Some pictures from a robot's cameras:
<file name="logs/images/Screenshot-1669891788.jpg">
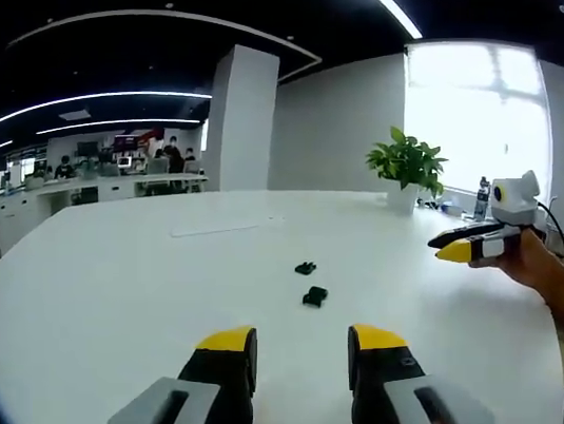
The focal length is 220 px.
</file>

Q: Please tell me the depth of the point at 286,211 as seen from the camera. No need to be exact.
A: 65cm.
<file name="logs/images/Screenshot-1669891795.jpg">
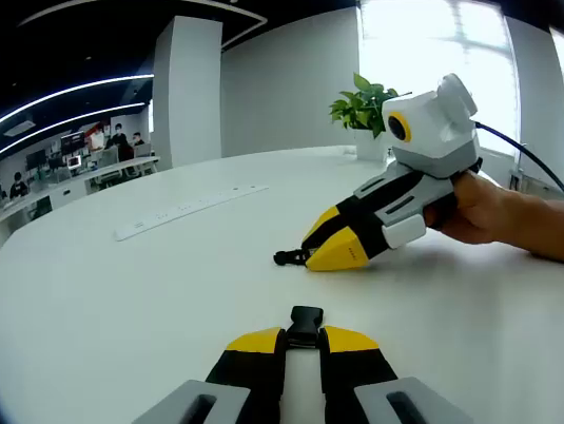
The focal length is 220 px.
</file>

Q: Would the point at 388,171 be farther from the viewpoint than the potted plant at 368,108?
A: Nope.
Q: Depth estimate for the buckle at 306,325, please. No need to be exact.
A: 12cm.
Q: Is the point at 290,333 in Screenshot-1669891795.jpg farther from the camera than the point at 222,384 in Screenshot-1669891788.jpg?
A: Yep.
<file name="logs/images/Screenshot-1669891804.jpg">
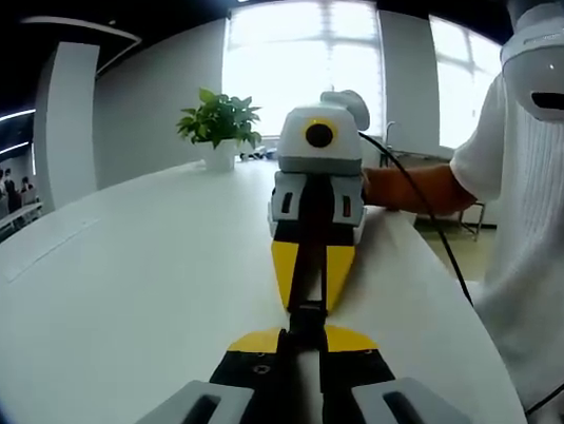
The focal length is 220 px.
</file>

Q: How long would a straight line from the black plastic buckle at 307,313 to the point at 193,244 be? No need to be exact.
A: 17cm.
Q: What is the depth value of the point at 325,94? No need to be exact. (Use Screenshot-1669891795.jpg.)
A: 219cm.
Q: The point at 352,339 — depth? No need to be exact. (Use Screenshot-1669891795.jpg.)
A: 9cm.
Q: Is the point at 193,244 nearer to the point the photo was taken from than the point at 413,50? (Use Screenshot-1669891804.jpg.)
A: Yep.
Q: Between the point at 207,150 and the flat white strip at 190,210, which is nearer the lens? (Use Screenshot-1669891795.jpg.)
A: The flat white strip at 190,210.
